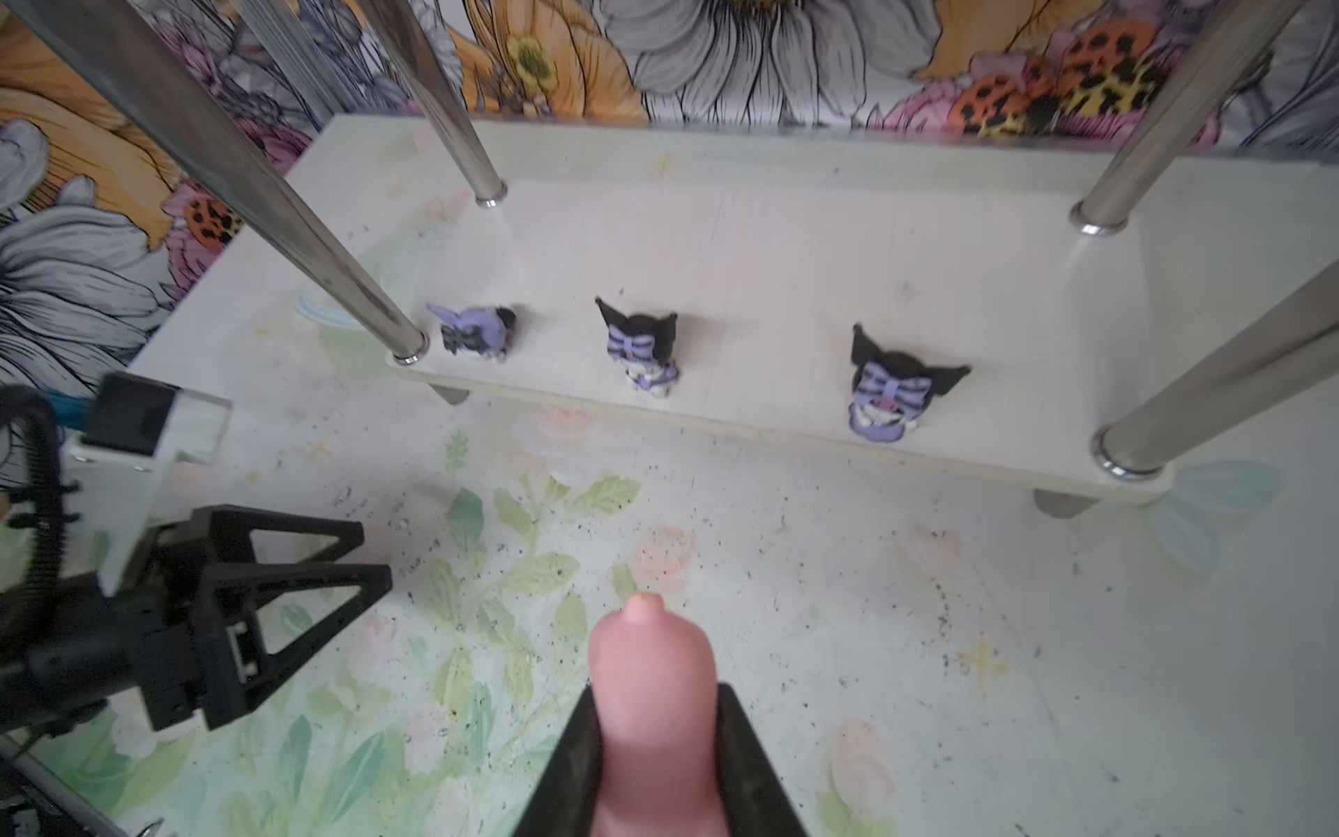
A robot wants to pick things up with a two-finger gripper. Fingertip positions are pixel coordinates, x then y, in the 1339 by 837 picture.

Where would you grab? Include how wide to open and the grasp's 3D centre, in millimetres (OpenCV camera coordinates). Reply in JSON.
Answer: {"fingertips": [[430, 377], [531, 306]], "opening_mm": 85, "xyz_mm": [-125, -67, 334]}

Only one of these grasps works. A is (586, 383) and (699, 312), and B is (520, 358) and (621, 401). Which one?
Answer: A

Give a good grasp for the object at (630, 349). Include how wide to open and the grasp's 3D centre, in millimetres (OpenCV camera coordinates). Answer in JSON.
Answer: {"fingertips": [[588, 335], [695, 368]], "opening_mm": 75, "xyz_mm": [-11, -52, 289]}

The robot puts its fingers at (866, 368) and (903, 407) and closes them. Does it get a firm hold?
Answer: No

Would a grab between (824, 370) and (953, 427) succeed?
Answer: Yes

